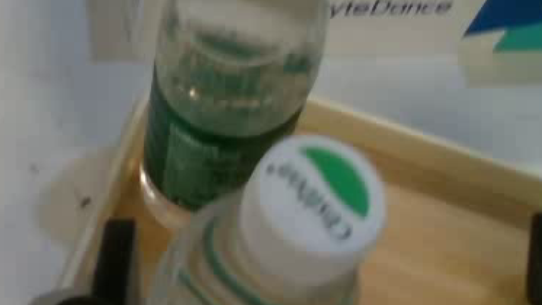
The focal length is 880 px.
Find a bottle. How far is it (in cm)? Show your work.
Location: (246, 15)
Edges: (162, 24), (321, 52)
Size in pixels = sqrt((321 - 162)^2 + (52 - 24)^2) = 161 px
Actual size ≈ 5.5 cm
Depth = focal length * actual size / size in pixels = 880 * 5.5 / 161 = 30.1 cm
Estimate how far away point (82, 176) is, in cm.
41.3
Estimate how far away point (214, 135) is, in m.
0.319
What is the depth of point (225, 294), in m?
0.220
